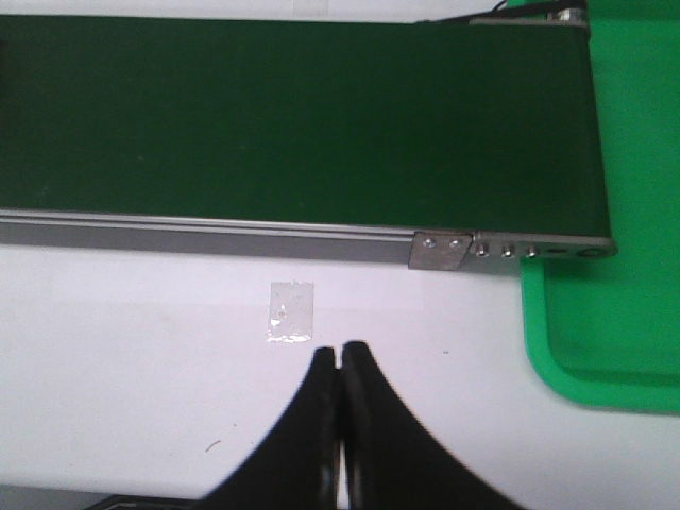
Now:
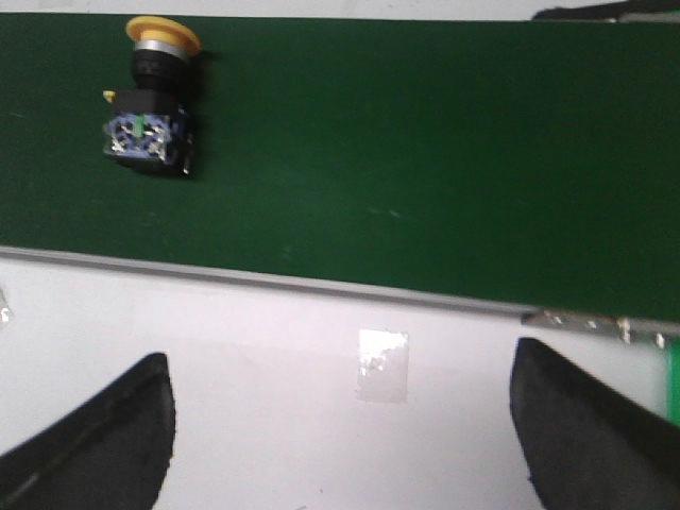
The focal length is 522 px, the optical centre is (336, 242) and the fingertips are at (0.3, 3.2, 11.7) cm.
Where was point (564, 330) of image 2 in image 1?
[444, 271]
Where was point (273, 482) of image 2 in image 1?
[189, 423]
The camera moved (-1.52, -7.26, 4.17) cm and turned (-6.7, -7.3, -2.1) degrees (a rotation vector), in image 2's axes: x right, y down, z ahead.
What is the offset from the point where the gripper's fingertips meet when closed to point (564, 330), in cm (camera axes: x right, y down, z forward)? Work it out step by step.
Same point in image 1: (444, 271)
Lens distortion: small
Corrected for the turn = (444, 271) rotated by (6.7, 7.3, 2.1) degrees = (516, 215)
Disparity in y = 215 - 330 = -115 px
Pixels from centre = 215 - 242 = -27 px
Depth = (focal length * move down - pixels from centre * move ahead) / disparity = (522 * (-7.26) - (-27) * 4.17) / (-115) = (-3789.72 - (-112.59)) / (-115) = -3677.13 / (-115) = 32.0 cm
Right of the camera ≈ 13.8 cm
Down from the camera ≈ 5.4 cm
From the fingertips = (right, down, depth) - fingertips = (13.8, 5.4, 32.0) - (0.3, 3.2, 11.7) = (13.5, 2.2, 20.3) cm
Would closing now pinch that exact spot? no
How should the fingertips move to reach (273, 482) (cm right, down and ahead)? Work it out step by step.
Same point in image 1: (189, 423)
Lens distortion: small
Corrected for the turn = (189, 423) rotated by (6.7, 7.3, 2.1) degrees = (257, 349)
Disparity in y = 349 - 482 = -133 px
Pixels from centre = 349 - 242 = 107 px
Depth = (focal length * move down - pixels from centre * move ahead) / disparity = (522 * (-7.26) - 107 * 4.17) / (-133) = (-3789.72 - 446.19) / (-133) = -4235.91 / (-133) = 31.8 cm
Right of the camera ≈ -3.8 cm
Down from the camera ≈ 14.5 cm
From the fingertips = (right, down, depth) - fingertips = (-3.8, 14.5, 31.8) - (0.3, 3.2, 11.7) = (-4.1, 11.3, 20.1) cm
Would closing now pinch that exact spot? no
